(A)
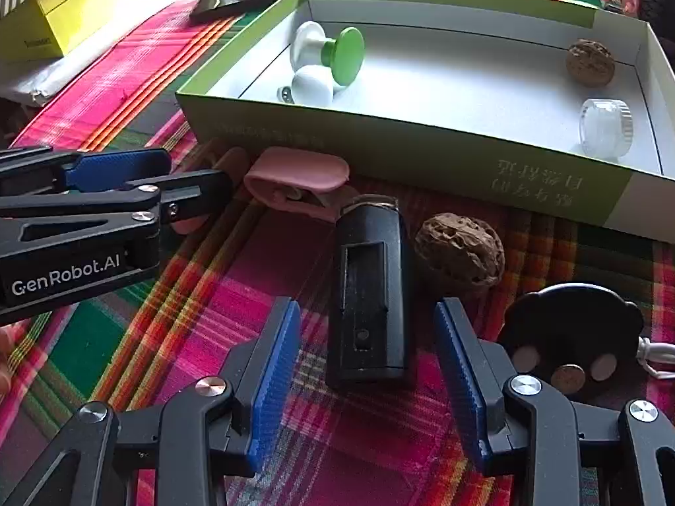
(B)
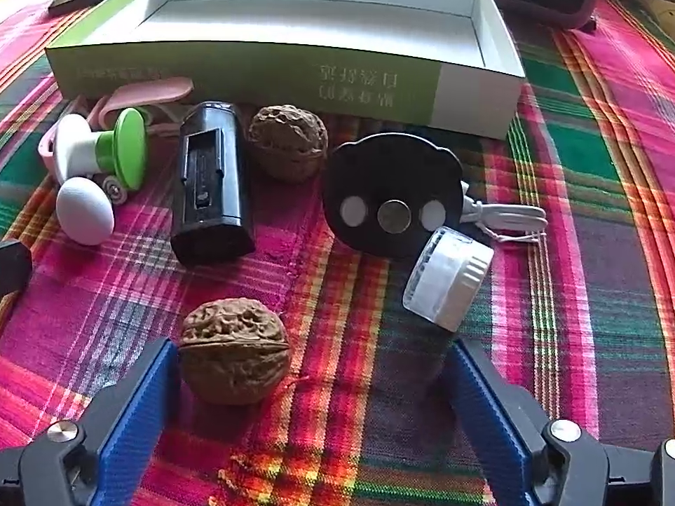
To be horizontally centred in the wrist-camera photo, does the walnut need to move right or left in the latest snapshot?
right
